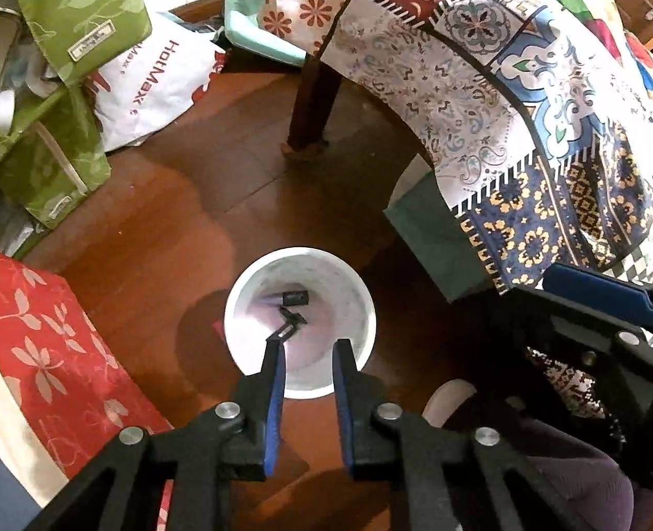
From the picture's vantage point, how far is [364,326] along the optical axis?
0.407 meters

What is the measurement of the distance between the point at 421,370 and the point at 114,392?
0.559 meters

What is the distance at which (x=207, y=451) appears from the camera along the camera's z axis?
0.061m

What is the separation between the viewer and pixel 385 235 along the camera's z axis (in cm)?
65.3

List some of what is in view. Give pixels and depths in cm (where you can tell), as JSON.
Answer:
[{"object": "white HotMax bag", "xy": [154, 86], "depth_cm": 49.6}, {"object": "white round bin", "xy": [253, 351]}, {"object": "patchwork cloth", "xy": [492, 65], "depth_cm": 21.8}, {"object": "red floral box", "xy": [25, 330]}]

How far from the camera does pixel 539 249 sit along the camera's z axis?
266 mm

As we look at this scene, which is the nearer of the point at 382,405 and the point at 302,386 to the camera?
the point at 382,405

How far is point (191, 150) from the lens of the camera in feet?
1.974

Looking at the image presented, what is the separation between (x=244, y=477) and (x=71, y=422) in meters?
0.320

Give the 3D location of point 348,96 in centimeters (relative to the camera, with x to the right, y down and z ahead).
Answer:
(6.0, -42.6, 72.5)

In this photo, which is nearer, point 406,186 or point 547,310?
point 547,310

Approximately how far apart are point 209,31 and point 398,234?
69.0 cm

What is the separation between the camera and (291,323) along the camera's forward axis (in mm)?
540

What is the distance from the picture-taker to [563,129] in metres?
0.206

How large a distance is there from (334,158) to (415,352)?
440 mm

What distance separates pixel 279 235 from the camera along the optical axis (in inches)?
23.77

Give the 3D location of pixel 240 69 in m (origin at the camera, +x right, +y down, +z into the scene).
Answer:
(-0.212, -0.498, 0.678)

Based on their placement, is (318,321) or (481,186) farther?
(318,321)
